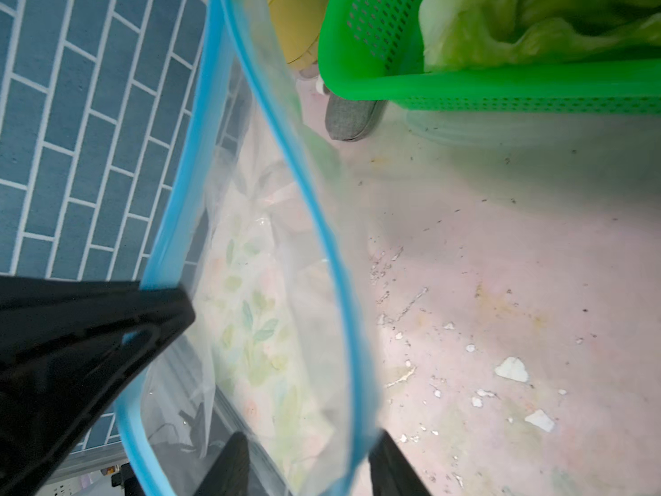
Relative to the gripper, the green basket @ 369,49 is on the right.
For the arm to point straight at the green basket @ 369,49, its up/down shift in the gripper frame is 0.139 m up.
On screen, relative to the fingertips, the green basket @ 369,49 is higher.
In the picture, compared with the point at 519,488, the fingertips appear higher.
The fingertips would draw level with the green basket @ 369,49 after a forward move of 0.308 m.
